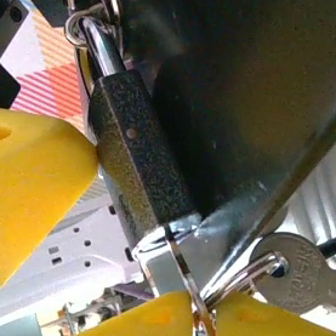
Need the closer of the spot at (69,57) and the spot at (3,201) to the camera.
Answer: Should be the spot at (3,201).
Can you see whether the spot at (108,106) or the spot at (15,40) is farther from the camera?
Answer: The spot at (15,40) is farther.
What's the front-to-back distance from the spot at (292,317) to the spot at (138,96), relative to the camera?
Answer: By about 2.0 cm.
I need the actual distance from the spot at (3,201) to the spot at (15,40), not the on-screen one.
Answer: They're about 60.0 cm apart.
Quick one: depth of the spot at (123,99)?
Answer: Roughly 9.7 cm.
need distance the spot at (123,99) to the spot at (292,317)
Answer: It comes to 5.2 cm.
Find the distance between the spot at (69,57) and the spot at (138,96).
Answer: Around 61.1 cm, point to point.
